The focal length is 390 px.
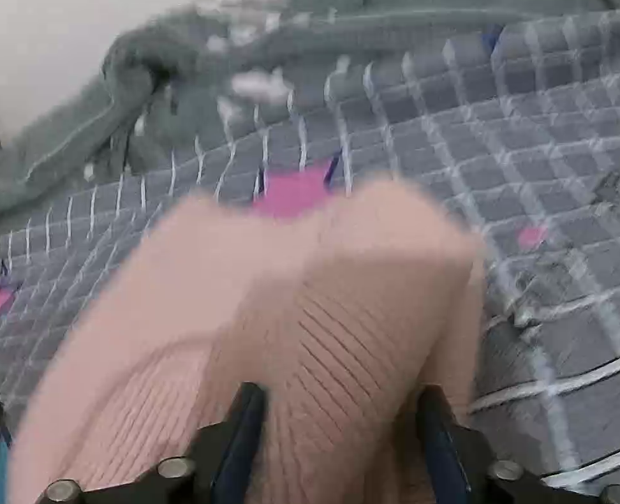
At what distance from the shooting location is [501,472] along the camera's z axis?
67 millimetres

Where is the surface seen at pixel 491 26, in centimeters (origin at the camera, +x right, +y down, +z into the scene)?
(17.5, -23.4, 31.9)

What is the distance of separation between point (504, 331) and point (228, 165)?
336 mm

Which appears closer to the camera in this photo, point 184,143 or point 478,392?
point 478,392

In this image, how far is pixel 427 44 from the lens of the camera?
34.4cm

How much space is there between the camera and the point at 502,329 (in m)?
0.154

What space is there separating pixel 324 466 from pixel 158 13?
92.4cm

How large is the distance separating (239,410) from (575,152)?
0.978ft

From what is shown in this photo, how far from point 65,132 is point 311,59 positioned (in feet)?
1.277

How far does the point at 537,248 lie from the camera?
0.188 metres

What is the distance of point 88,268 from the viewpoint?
0.378 m

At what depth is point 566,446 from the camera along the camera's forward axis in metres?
0.103

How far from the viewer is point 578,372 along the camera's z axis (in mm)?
124

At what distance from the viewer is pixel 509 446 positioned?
0.112m

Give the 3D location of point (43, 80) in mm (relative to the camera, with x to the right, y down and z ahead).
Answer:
(-733, -488, 822)

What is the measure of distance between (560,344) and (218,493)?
0.469 ft

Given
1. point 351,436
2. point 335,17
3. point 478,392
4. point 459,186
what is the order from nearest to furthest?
point 351,436 < point 478,392 < point 459,186 < point 335,17

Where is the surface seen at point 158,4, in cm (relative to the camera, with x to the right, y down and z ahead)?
(-34.1, -55.2, 69.8)

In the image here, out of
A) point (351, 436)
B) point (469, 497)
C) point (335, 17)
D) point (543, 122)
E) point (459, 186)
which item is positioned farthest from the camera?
point (335, 17)

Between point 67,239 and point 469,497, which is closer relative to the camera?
point 469,497

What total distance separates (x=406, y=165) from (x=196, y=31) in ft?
1.168

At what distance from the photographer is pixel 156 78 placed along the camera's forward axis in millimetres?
471
